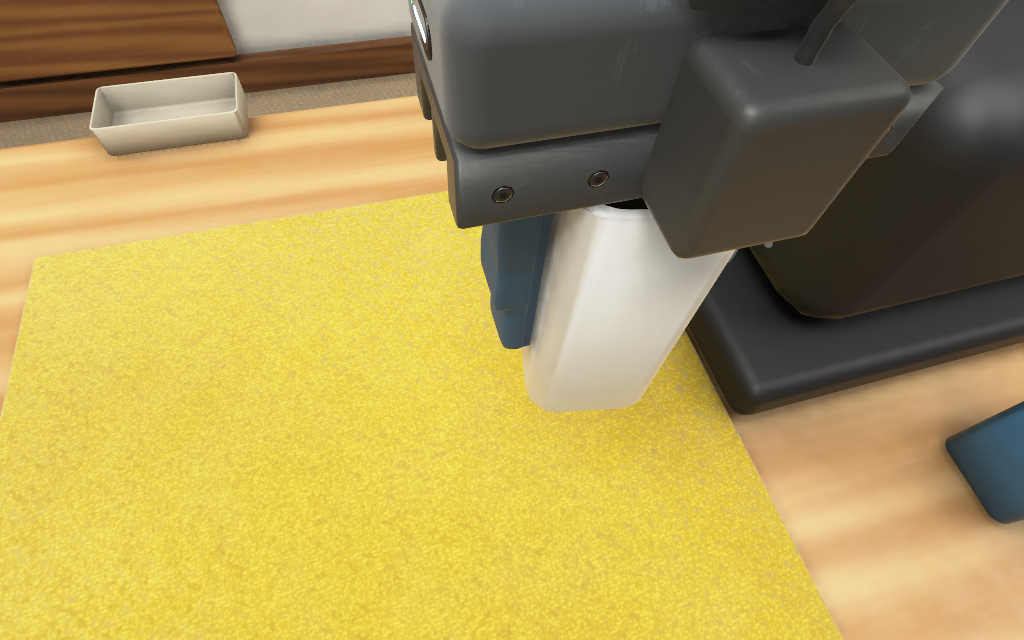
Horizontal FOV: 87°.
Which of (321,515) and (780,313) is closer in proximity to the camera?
(321,515)

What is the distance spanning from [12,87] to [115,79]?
0.251 meters

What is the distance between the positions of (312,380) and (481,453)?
128 millimetres

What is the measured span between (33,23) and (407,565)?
1.787m

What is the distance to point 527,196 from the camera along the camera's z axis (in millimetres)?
113

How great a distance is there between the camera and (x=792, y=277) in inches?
13.82

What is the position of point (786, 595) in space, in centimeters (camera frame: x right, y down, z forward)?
(16.1, 16.2, 32.0)

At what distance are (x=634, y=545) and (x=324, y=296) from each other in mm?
279

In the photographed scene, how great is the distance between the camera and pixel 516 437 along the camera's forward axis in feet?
1.190

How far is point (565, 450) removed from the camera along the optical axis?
36.0cm

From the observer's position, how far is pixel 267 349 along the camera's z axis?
1.273ft

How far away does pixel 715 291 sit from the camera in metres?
0.393

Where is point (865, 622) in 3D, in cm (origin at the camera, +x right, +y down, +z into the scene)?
(20.8, 17.8, 32.0)

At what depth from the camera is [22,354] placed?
0.376m

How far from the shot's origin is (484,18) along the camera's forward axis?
79 millimetres

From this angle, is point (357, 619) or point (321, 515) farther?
point (321, 515)

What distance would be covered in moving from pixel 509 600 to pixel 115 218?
1.413 ft

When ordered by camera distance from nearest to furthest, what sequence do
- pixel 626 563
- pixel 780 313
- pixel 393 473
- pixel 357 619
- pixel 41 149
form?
pixel 357 619, pixel 626 563, pixel 393 473, pixel 780 313, pixel 41 149

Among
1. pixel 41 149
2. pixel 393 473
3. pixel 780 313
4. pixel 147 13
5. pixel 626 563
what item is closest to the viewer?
pixel 626 563

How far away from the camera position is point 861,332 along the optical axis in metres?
0.380

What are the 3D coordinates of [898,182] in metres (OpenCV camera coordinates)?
(0.191, -0.068, 0.269)

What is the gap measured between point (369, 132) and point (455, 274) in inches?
7.60

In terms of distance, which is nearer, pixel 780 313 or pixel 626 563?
pixel 626 563
